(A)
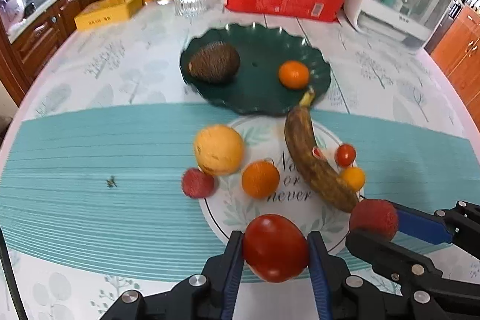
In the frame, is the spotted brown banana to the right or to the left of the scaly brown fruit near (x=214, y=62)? right
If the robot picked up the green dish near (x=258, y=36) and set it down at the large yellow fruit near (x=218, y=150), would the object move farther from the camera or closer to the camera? closer
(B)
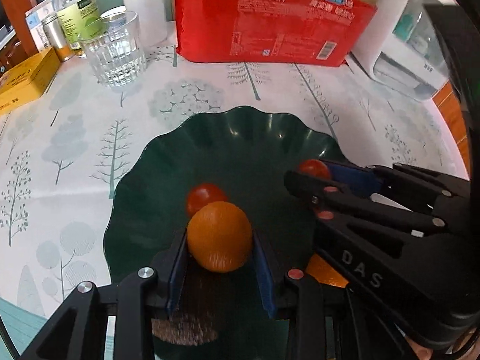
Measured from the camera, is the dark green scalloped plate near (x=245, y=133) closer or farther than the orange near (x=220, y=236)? farther
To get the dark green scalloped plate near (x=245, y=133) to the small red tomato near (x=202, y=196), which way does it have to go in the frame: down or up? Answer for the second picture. down
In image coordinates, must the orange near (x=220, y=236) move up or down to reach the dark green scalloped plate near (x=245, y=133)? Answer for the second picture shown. up
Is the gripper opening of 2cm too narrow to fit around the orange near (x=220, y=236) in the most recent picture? Yes.
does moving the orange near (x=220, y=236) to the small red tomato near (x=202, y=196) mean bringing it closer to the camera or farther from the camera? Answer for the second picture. farther
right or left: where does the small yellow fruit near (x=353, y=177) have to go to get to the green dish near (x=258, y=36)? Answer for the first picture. left
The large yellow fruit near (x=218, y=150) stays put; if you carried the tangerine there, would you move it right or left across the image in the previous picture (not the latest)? left
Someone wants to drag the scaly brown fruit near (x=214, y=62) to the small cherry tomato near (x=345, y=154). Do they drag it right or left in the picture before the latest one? right
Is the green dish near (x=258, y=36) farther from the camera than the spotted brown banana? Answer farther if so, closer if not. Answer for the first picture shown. farther
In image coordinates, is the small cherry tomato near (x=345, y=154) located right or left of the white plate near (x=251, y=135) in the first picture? right
